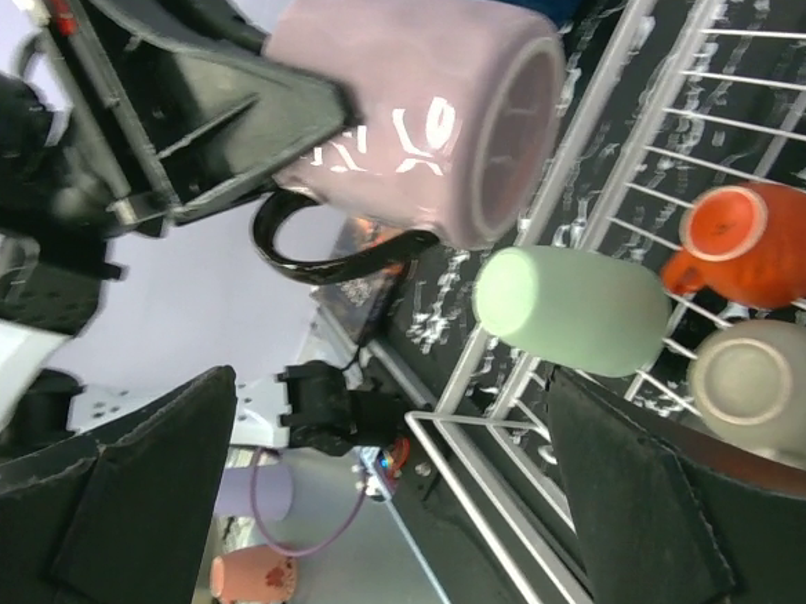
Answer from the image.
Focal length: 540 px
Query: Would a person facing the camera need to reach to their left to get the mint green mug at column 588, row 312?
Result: Yes.
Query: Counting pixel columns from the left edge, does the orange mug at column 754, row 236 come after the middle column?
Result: Yes.
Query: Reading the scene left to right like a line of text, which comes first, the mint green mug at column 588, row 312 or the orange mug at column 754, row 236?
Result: The mint green mug.
